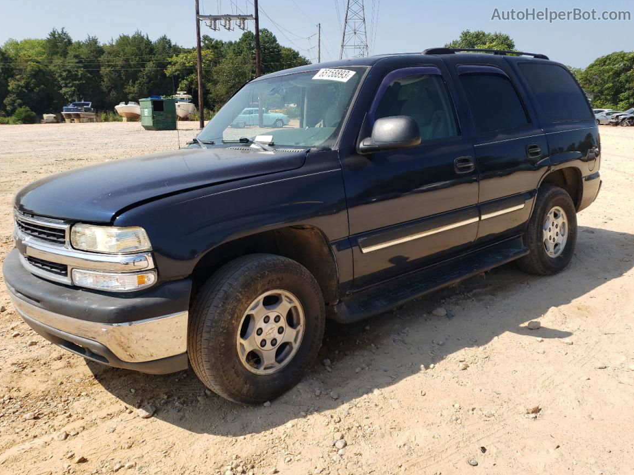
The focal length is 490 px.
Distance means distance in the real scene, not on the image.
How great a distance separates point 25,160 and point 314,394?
14.3 m

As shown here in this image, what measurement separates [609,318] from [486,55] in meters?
2.45

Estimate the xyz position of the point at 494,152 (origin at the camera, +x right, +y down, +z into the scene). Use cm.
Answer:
(143, -69, 391)

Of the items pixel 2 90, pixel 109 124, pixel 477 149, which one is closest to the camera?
pixel 477 149

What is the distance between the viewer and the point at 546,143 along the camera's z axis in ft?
14.6

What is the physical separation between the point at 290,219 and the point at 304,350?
812 mm

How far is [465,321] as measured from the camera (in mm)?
3895

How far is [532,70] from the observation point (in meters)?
4.70

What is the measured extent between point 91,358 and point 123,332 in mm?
354

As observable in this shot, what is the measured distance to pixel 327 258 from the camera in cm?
302

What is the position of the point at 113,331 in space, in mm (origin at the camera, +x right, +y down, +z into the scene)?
(-963, 445, 2309)

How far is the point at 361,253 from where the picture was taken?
3117 mm

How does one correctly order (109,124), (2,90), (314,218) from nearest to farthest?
(314,218)
(109,124)
(2,90)

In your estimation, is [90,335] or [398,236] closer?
[90,335]

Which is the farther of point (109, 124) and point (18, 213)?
point (109, 124)

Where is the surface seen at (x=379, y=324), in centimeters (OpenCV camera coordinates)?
(49, 69, 386)

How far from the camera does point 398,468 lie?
2.35 metres

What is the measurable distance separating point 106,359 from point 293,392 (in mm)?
1086

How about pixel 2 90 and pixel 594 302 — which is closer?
pixel 594 302

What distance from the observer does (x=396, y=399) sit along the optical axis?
2.88 meters

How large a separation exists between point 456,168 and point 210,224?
1.99 m

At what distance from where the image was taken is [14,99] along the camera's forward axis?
70.0m

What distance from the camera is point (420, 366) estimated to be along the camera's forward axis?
127 inches
